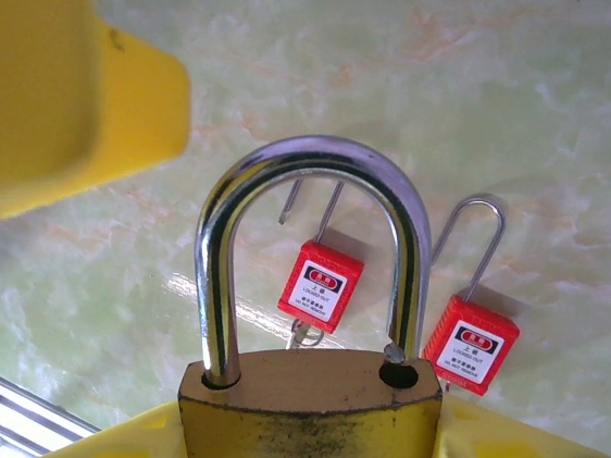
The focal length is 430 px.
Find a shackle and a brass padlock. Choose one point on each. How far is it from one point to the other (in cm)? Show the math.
Shackle: pixel (324, 156), depth ≈ 7.0 cm
Brass padlock: pixel (308, 430), depth ≈ 7.3 cm
Difference across the image ≈ 4.7 cm
Depth difference = 7.3 − 7.0 = 0.3 cm
Total distance = √(difference across the image² + depth difference²) = √(4.7² + 0.3²) = 4.7 cm
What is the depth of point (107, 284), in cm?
31.6
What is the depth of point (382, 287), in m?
0.267
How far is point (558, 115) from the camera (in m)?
0.225
